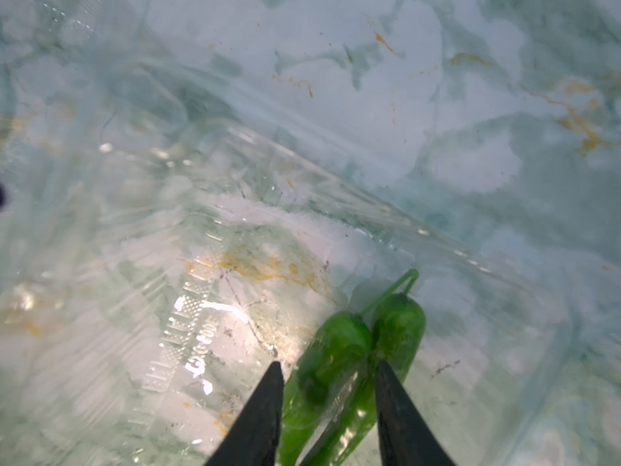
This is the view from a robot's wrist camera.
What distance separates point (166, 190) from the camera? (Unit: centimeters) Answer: 14.6
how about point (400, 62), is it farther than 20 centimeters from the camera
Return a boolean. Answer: False
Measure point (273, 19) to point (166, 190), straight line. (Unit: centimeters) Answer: 10.1
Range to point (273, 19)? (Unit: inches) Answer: 5.2
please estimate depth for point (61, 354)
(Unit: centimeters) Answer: 16.4
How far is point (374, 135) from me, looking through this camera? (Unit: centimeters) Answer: 12.7
